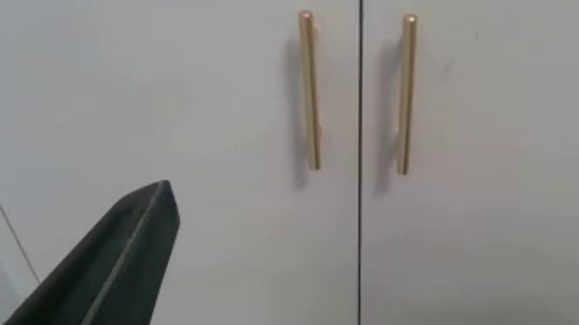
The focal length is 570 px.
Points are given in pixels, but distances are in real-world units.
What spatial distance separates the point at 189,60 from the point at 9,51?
16.3cm

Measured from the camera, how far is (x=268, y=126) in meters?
0.532

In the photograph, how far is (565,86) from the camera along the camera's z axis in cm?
46.0

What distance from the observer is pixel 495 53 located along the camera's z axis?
1.492ft

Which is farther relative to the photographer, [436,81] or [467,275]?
[467,275]

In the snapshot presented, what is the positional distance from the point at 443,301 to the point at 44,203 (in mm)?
453

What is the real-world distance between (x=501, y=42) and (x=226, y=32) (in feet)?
0.730

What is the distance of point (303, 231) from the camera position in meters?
0.598

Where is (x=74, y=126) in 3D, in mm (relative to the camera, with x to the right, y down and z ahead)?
(-204, -32, 570)

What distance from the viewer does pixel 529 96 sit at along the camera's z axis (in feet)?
1.544

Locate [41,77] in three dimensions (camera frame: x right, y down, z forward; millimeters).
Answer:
(-222, -74, 545)

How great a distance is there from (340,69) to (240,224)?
21.1 centimetres

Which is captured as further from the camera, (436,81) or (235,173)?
(235,173)

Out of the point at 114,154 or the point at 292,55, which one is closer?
the point at 292,55

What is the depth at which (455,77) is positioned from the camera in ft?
1.553

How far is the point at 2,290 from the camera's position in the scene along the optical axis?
0.708m

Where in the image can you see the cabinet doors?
(359,93)

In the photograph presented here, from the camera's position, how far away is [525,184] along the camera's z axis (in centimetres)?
52.1
